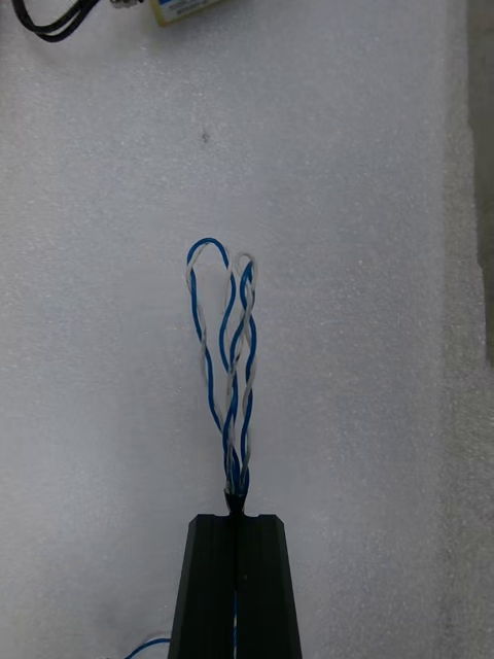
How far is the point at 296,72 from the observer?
114 millimetres

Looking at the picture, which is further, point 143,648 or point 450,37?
point 143,648

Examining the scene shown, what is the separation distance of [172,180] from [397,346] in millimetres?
83

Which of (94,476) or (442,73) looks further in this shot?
(94,476)

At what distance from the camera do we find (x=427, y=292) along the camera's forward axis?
4.62 inches

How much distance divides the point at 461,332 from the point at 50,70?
14.4 centimetres

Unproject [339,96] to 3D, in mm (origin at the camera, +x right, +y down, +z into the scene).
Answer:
(28, -66, 114)

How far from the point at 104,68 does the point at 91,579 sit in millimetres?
160

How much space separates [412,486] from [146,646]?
10.2 cm

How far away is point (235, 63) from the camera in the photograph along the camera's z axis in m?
0.12

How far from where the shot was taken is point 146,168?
120 millimetres

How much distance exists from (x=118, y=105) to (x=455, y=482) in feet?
0.49

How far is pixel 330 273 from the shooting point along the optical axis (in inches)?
4.68

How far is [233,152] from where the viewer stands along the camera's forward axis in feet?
0.39

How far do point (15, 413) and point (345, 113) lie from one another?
0.14 metres

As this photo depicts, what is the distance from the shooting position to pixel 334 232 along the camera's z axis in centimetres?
11.8

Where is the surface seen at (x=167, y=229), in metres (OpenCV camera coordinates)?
(-0.021, -0.030, 0.122)

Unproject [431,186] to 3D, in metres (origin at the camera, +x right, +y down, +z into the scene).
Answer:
(0.055, -0.040, 0.114)

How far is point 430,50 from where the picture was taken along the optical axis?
11.0cm

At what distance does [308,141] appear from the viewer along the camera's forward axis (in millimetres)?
116
